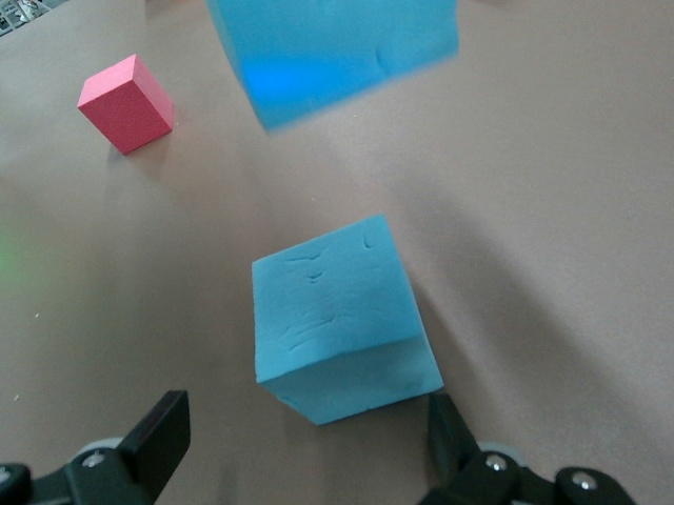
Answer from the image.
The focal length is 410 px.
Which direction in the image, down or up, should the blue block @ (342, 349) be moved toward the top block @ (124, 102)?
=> up
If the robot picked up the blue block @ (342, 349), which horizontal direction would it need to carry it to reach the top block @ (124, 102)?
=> left
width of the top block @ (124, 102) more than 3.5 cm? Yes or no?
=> yes
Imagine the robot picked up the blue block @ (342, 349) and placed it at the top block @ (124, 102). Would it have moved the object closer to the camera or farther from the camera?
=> farther
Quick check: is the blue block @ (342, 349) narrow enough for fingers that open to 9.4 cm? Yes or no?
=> yes
